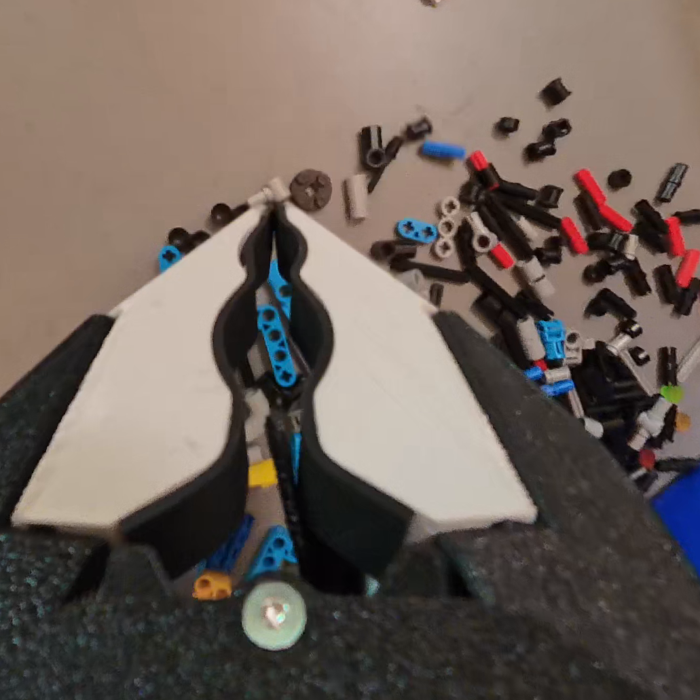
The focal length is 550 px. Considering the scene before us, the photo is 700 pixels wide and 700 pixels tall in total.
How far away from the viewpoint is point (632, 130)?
226 mm

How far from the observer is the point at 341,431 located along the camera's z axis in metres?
0.08

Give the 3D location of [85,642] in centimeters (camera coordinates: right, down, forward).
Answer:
(-2.4, 2.6, 5.2)

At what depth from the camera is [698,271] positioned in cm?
24.8

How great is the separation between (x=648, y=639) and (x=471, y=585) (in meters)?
0.02

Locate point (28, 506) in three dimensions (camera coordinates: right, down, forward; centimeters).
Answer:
(-3.9, 1.8, 6.4)

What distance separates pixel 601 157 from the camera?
22.6 cm

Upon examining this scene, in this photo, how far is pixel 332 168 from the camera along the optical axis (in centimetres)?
20.2

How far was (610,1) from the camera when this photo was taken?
0.694 feet

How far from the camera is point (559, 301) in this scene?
9.27 inches

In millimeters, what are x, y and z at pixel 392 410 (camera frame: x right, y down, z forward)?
(5, 8, 81)

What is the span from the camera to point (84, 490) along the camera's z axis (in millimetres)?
67

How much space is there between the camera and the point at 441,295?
0.726ft
